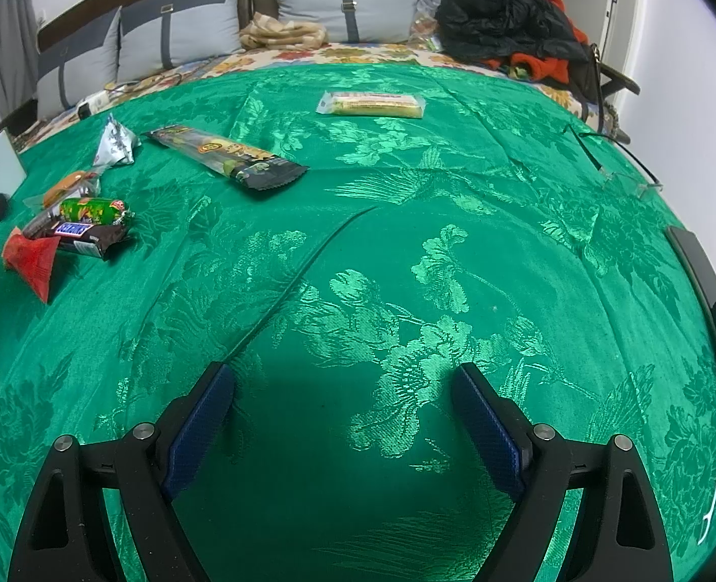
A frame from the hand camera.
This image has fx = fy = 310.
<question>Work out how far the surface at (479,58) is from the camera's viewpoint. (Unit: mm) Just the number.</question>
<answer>732</answer>
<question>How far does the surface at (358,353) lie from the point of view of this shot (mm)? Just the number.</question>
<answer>123</answer>
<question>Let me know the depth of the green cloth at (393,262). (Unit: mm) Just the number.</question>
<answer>150</answer>
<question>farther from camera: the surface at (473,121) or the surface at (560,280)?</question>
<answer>surface at (473,121)</answer>
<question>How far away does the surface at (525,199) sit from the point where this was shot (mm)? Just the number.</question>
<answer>188</answer>
